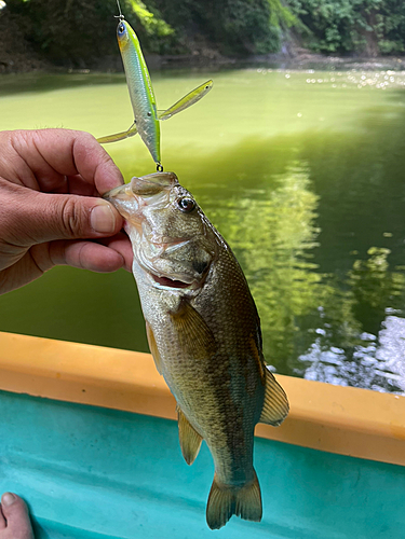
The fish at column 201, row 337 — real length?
Looks like 0.213 metres.
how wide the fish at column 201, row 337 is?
0.065 metres wide.
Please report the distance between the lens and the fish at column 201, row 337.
Around 0.326 metres.
